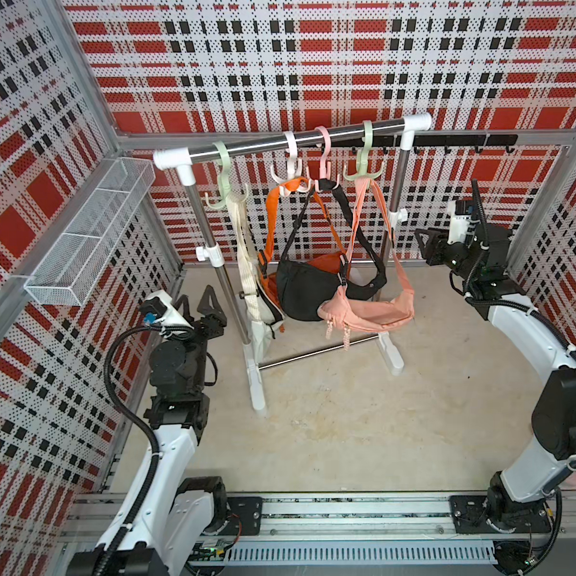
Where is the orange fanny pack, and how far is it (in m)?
(270, 278), 0.834 m
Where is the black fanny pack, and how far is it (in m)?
(302, 290), 0.834 m
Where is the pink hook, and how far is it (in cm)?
(325, 172), 65.0 cm
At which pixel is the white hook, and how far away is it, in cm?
(294, 167), 64.6 cm
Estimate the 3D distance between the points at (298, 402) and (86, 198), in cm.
68.9
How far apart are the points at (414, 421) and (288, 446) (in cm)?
31.9
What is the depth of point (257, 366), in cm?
94.2
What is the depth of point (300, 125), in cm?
90.2
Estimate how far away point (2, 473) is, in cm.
60.8
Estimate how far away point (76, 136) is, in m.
0.794
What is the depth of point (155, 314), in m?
0.596
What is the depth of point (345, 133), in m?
0.604
